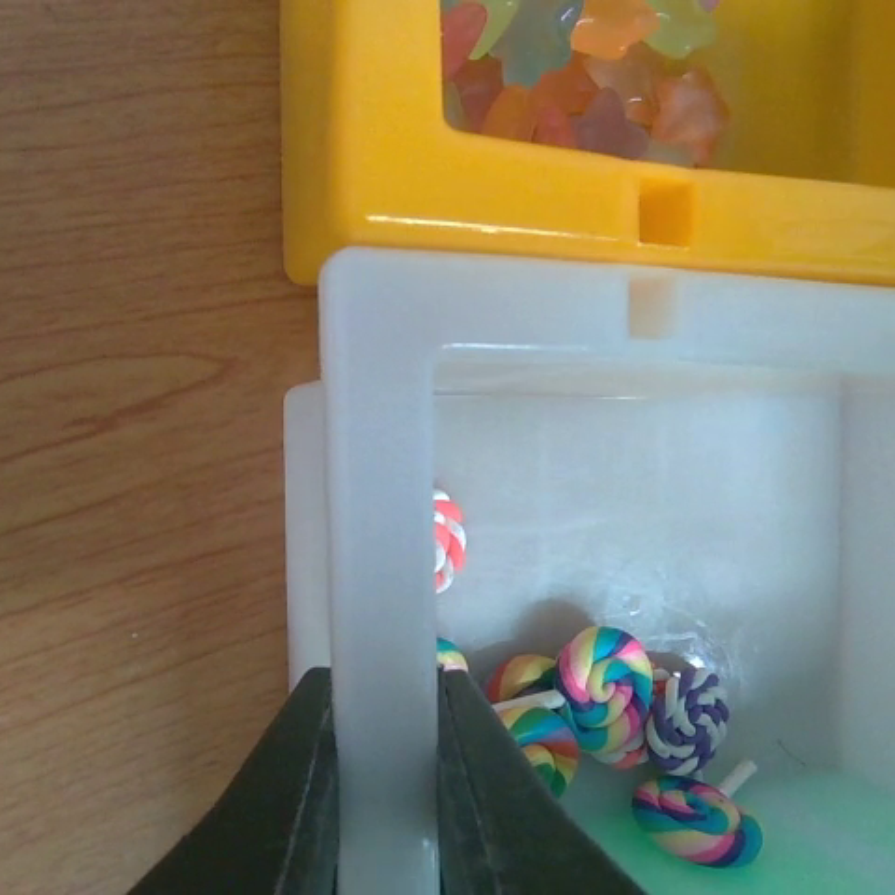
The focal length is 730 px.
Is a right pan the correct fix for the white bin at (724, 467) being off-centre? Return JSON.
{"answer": "yes"}

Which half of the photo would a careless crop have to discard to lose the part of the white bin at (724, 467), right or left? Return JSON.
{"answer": "right"}

